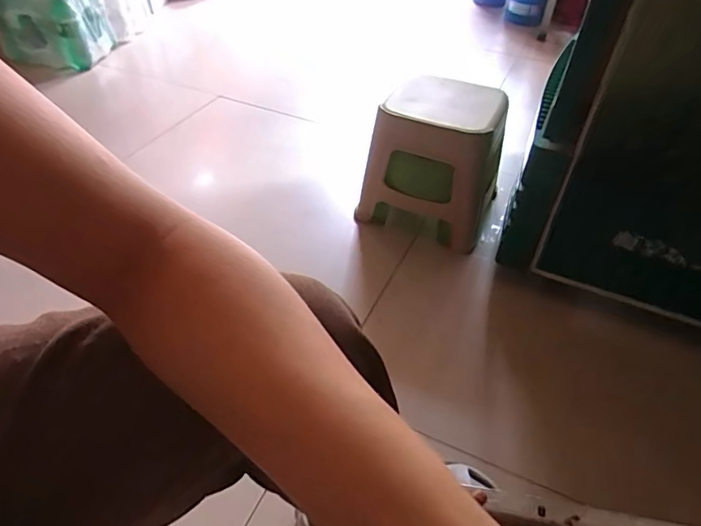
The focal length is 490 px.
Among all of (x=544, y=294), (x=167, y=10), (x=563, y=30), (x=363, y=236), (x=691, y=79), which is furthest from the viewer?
(x=167, y=10)

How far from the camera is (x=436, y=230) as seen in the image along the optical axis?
1101 mm

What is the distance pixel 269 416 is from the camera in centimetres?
22.9

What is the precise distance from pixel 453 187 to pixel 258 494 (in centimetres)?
67.9

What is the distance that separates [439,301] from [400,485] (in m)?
0.891

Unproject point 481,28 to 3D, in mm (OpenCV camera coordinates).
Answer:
(624, -1115, 2352)

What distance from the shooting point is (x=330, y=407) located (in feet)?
0.680

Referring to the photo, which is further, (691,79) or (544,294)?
(544,294)

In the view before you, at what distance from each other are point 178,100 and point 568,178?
5.946 feet

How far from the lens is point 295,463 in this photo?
216mm

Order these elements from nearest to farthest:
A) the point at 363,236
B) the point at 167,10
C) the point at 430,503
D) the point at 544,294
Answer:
the point at 430,503
the point at 544,294
the point at 363,236
the point at 167,10

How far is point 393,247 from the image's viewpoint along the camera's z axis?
1.173 m

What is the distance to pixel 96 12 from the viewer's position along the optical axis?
5.938ft

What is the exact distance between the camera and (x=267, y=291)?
0.802ft

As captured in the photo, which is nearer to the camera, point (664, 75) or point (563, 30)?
point (664, 75)

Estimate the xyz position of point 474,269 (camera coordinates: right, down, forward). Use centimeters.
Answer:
(26.1, 1.3, 103.7)

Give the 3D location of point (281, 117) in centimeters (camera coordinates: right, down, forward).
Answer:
(-22.3, -47.4, 160.7)

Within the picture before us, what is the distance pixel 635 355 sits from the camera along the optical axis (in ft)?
2.900

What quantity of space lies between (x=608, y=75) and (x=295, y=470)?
82.7 cm

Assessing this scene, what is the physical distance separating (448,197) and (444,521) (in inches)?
35.94

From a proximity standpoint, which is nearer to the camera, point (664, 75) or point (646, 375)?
point (664, 75)

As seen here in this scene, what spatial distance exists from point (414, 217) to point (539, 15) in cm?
161.7

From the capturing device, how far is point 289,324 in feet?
0.765
